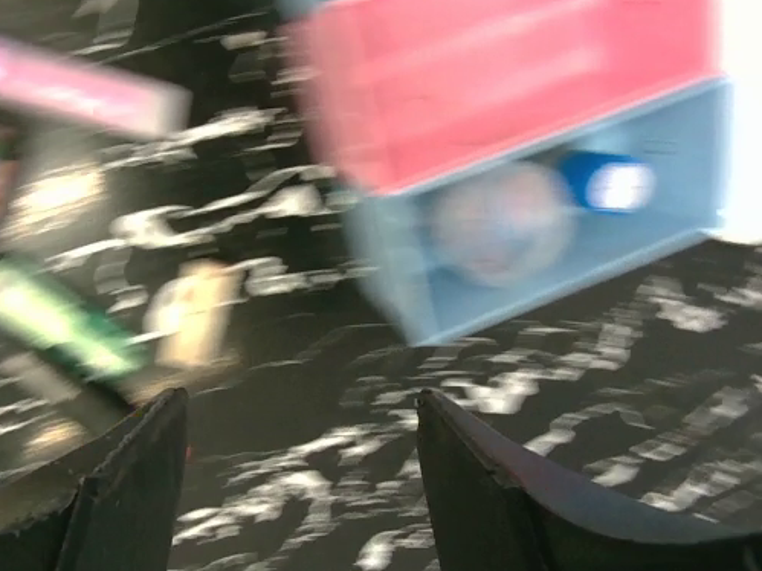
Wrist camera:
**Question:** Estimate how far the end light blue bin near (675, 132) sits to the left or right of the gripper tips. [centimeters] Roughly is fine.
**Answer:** right 19 cm

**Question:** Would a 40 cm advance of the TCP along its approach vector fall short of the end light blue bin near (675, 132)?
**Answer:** no

